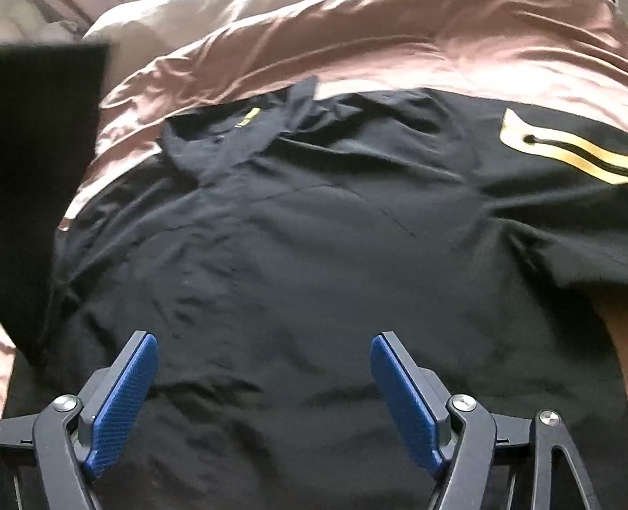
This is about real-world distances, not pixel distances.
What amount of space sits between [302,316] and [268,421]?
7.4cm

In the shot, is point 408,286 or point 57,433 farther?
point 408,286

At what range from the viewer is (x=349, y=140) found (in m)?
0.35

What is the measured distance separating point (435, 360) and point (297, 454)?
0.297 feet

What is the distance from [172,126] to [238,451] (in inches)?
20.01

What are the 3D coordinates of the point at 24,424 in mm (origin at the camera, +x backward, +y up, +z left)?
(-54, -44, 70)

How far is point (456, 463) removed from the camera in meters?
0.06

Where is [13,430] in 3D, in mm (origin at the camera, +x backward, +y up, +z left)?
(-51, -45, 71)

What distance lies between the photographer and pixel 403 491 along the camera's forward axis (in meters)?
0.13

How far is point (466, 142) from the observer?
0.29 metres

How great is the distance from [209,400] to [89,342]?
17.2cm

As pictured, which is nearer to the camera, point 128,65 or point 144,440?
point 144,440

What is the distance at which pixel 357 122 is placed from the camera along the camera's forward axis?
0.37m

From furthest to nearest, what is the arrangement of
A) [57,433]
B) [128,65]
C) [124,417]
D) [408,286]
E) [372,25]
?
[128,65]
[372,25]
[408,286]
[124,417]
[57,433]

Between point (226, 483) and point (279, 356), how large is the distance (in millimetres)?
88

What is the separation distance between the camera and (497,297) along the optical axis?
0.19m

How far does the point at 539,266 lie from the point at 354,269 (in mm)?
132

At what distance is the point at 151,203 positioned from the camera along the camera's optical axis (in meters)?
0.42

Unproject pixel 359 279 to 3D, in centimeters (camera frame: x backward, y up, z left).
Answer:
(-23.6, -1.7, -3.1)

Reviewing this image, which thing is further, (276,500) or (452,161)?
(452,161)

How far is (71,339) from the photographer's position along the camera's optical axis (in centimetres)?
29.5

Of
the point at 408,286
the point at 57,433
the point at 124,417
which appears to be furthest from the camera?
the point at 408,286

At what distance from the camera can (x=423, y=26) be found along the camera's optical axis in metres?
0.45
